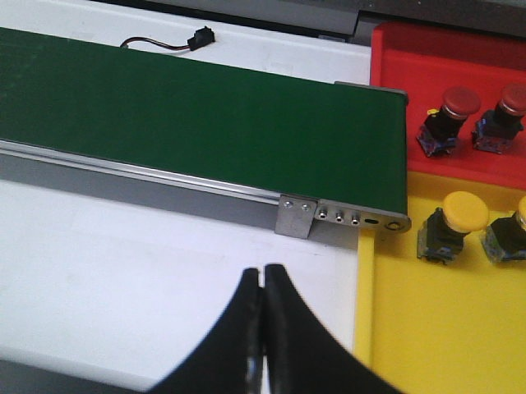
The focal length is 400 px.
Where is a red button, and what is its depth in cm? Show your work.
Position in the image: (461, 100)
Opposite edges: (443, 100), (480, 100)
Span in pixels = 480 - 443 = 37 px
True span ≈ 3.6 cm
Distance from the camera = focal length × true span / span in pixels = 400 × 3.6 / 37 = 38.9 cm
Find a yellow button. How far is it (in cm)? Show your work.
Position in the image: (466, 213)
Opposite edges: (444, 212), (488, 212)
Span in pixels = 488 - 444 = 44 px
True span ≈ 3.5 cm
Distance from the camera = focal length × true span / span in pixels = 400 × 3.5 / 44 = 31.8 cm
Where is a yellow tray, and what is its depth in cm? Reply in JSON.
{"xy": [440, 328], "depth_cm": 35.6}
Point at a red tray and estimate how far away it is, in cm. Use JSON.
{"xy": [421, 61], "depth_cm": 56.4}
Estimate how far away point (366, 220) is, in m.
0.354
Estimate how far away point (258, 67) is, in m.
0.550
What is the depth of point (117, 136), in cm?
37.5
